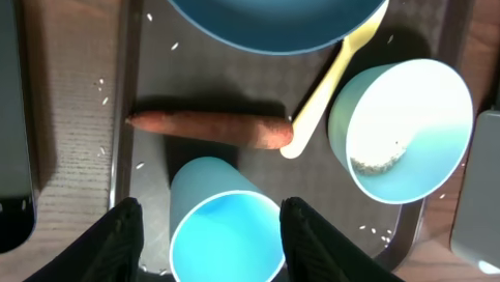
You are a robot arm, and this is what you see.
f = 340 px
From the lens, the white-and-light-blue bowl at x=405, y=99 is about 0.302m away.
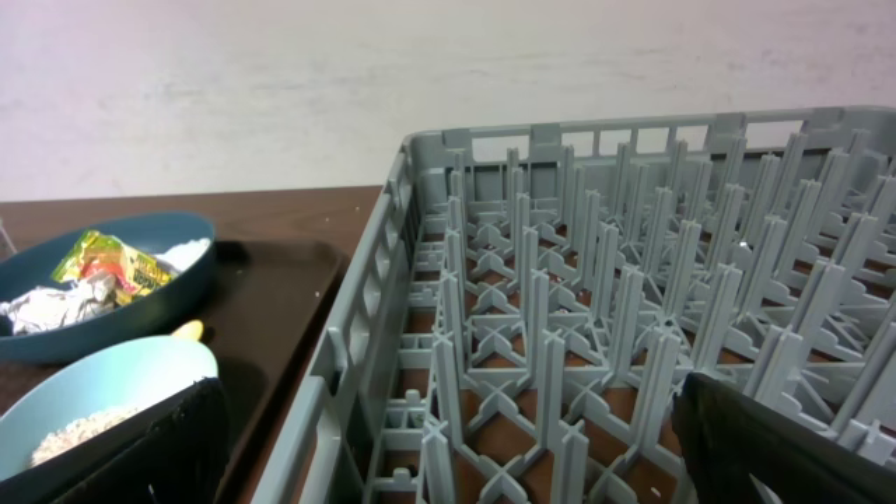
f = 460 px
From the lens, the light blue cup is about 0.299m away.
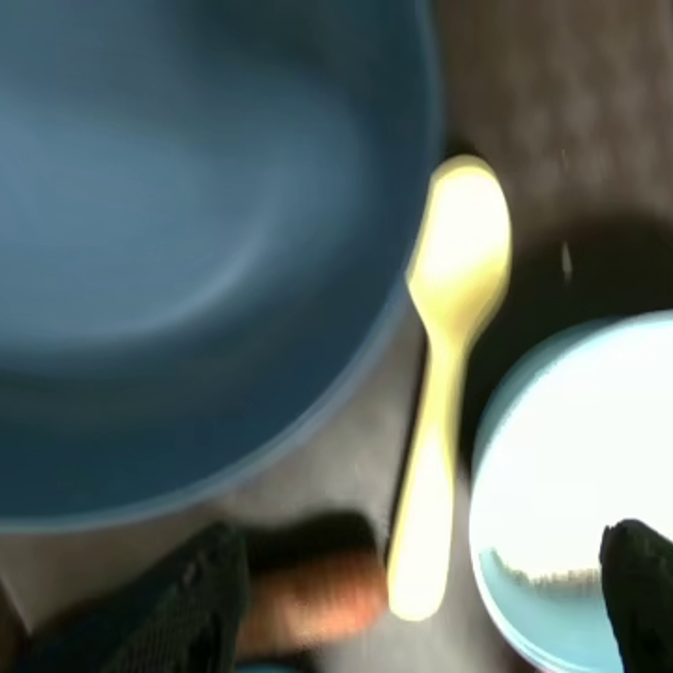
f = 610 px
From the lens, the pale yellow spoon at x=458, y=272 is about 0.196m away.
